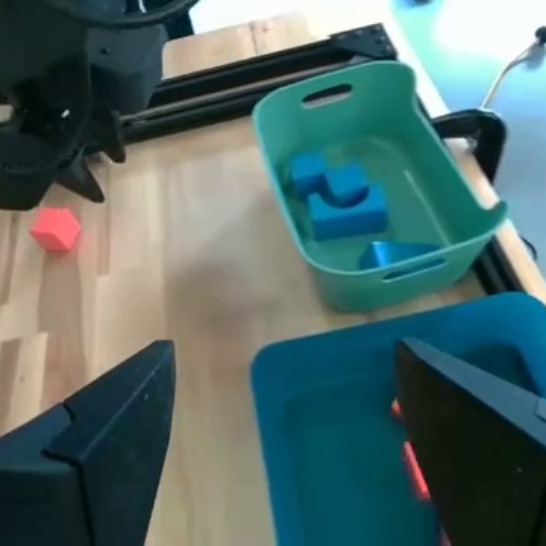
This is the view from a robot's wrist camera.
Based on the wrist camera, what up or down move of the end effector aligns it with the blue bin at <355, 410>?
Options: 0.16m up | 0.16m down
0.16m down
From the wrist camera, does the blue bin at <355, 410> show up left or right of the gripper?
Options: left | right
right
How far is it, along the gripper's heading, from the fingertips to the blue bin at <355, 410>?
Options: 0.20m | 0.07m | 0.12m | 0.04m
0.20m
